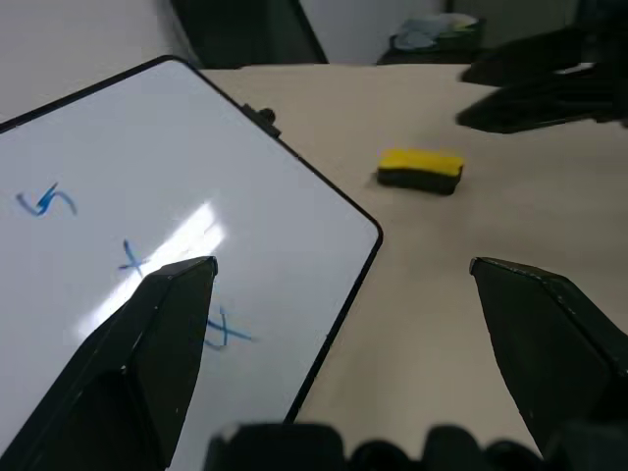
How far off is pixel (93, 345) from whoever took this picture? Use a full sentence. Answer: Along the camera's viewing axis, pixel (93, 345) is 61 mm out.
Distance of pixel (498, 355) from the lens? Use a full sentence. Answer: Pixel (498, 355) lies at roughly 89 mm from the camera.
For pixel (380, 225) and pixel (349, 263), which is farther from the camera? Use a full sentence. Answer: Looking at pixel (380, 225) and pixel (349, 263), the one further back is pixel (380, 225).
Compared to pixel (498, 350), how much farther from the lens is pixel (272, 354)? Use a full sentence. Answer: The range offset of pixel (272, 354) beyond pixel (498, 350) is 97 mm.
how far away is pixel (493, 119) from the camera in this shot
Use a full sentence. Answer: The photo places pixel (493, 119) at a depth of 220 mm.
